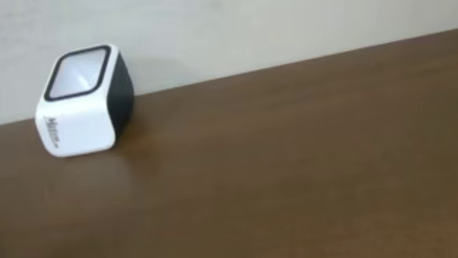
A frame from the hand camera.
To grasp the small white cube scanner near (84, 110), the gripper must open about 0.115m.
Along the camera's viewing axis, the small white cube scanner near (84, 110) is 0.510m out.
